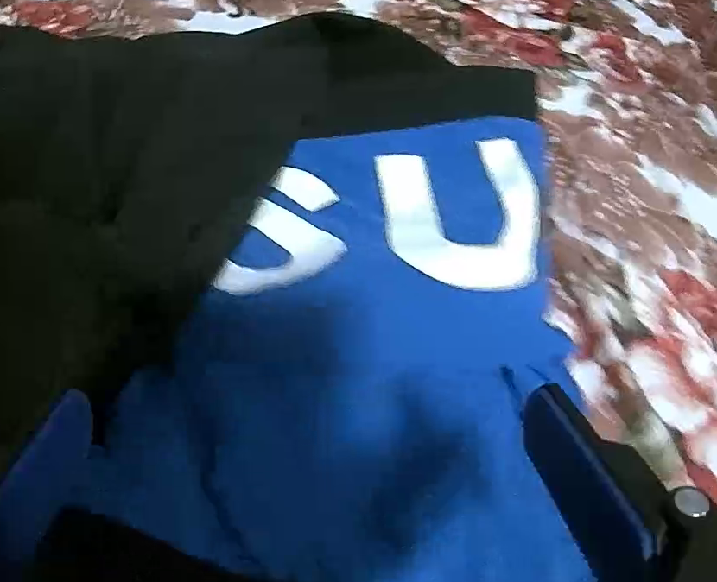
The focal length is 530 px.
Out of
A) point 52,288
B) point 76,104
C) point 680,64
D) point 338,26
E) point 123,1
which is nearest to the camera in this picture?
point 52,288

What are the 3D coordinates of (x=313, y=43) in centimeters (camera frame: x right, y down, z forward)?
(-2.9, -16.6, 33.1)

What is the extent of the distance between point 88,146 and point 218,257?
0.350ft

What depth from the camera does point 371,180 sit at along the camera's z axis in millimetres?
289

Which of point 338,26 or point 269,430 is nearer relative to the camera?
point 269,430

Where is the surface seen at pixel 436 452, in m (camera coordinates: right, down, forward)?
(0.033, 0.067, 0.213)

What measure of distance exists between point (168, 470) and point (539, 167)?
0.24 metres

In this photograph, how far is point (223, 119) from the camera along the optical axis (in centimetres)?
27.2

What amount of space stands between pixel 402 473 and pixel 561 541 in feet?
0.24

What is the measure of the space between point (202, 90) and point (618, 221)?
0.31 meters

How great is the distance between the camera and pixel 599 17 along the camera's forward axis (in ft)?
2.12

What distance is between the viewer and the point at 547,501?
0.664 feet

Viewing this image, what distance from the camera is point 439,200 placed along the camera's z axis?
0.886 feet

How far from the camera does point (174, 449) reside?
191mm

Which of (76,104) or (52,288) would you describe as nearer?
(52,288)

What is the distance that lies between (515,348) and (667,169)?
13.34 inches

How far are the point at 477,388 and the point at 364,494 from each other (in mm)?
73

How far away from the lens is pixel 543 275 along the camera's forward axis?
248mm

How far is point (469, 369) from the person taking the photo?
24.1 centimetres

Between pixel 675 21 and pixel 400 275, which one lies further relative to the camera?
pixel 675 21

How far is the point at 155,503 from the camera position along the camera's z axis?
6.84 inches

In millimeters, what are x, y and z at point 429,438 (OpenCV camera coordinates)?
(30, 62, 217)

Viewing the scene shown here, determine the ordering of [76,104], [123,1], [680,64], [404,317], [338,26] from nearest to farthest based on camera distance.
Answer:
1. [404,317]
2. [76,104]
3. [338,26]
4. [123,1]
5. [680,64]
